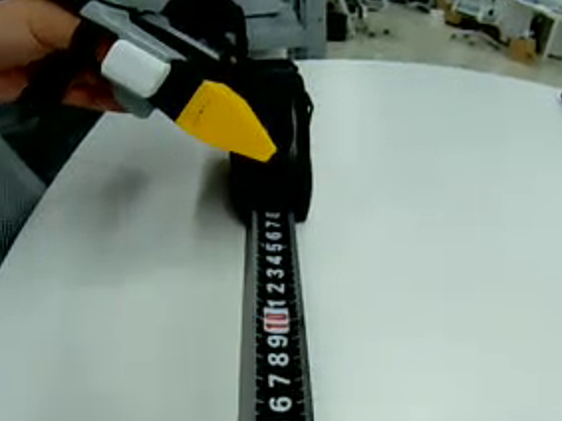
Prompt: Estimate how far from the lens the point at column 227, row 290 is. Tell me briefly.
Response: Maybe 21.1 cm.

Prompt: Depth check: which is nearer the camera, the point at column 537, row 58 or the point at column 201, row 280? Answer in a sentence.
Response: The closer one is the point at column 201, row 280.

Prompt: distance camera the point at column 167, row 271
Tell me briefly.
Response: Roughly 22.6 cm.

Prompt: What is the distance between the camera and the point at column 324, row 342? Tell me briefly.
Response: Around 18.0 cm.

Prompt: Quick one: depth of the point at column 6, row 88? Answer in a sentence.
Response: It's 23.6 cm away.

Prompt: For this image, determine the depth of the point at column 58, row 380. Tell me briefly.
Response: 16.8 cm or so.

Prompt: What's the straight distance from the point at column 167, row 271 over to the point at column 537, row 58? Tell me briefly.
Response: Just about 454.1 cm.

